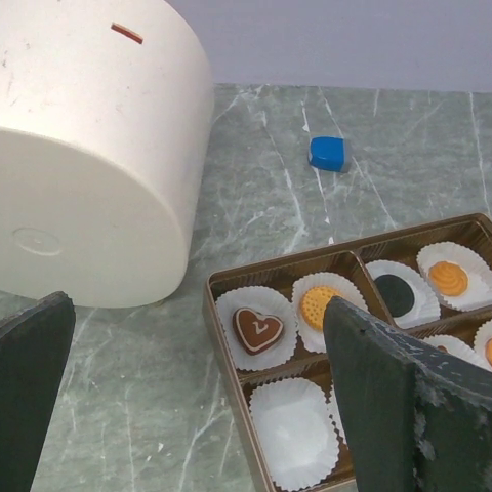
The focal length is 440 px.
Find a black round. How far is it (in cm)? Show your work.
Pixel: (396, 291)
Edge pixels: (387, 274), (406, 313)
Size in the image = √((406 - 387)² + (313 - 274)²) = 43 px
Physical size ≈ 4.4 cm
Depth = focal length · physical size / size in the image = 440 · 4.4 / 43 = 45.0 cm
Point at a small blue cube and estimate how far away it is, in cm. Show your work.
Pixel: (329, 148)
Edge pixels: (310, 151), (348, 156)
Size in the image = √((348 - 310)² + (156 - 151)²) = 38 px
Physical size ≈ 4.8 cm
Depth = focal length · physical size / size in the image = 440 · 4.8 / 38 = 55.6 cm
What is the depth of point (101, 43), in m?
0.284
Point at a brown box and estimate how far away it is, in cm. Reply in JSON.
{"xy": [470, 231], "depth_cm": 48.3}
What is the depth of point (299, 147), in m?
0.589
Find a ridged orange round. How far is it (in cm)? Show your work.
Pixel: (447, 274)
Edge pixels: (438, 263), (461, 293)
Size in the image = √((461 - 438)² + (293 - 263)²) = 38 px
Physical size ≈ 3.9 cm
Depth = focal length · physical size / size in the image = 440 · 3.9 / 38 = 45.2 cm
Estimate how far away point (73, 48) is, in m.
0.274
